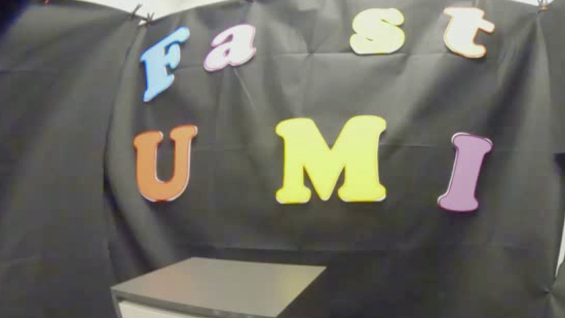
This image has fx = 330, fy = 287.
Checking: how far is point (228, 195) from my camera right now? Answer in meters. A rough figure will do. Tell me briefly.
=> Point (228, 195) is at a depth of 1.16 meters.
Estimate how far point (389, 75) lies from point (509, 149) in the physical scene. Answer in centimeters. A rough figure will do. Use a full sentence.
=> Measured point to point, point (509, 149) and point (389, 75) are 50 centimeters apart.
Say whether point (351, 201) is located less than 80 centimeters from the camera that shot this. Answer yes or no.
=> no
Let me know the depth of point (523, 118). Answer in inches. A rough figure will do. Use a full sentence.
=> Relative to the camera, point (523, 118) sits at a depth of 36 inches.
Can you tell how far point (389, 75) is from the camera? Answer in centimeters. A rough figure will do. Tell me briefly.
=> Looking through the camera, point (389, 75) is about 106 centimeters away.
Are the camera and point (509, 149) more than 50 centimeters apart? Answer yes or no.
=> yes
